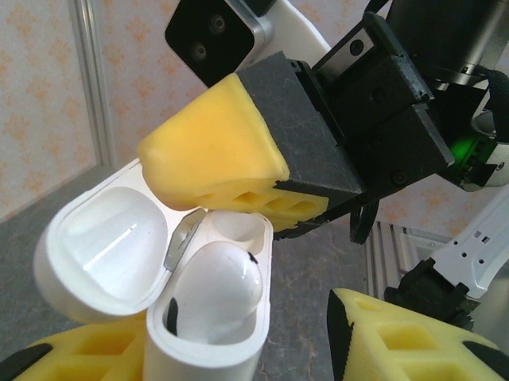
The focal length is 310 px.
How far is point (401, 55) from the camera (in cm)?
11.6
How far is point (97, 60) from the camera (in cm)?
72.6
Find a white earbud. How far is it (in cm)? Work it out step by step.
Location: (218, 293)
Edge pixels: (176, 283), (257, 304)
Size in pixels = √((257 − 176)² + (304 − 283)²) = 84 px
Actual size ≈ 1.6 cm
Depth = focal length × actual size ÷ size in pixels = 310 × 1.6 ÷ 84 = 5.9 cm
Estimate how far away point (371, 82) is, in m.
0.114
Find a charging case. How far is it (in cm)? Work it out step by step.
Location: (99, 271)
Edge pixels: (47, 227), (268, 326)
Size in pixels = √((268 − 47)² + (326 − 227)²) = 242 px
Actual size ≈ 4.3 cm
Depth = focal length × actual size ÷ size in pixels = 310 × 4.3 ÷ 242 = 5.5 cm
